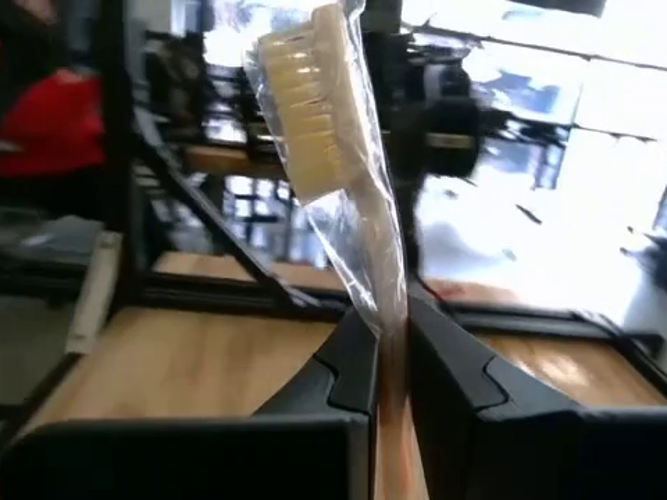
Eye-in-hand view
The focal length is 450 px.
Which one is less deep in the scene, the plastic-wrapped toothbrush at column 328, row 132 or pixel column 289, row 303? the plastic-wrapped toothbrush at column 328, row 132
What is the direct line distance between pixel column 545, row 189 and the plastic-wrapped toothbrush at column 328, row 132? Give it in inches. 186.8 in
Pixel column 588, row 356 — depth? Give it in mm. 633 mm
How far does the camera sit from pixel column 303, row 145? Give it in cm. 9.7 cm
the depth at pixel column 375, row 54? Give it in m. 0.331 m
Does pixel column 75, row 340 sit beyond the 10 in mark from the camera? yep
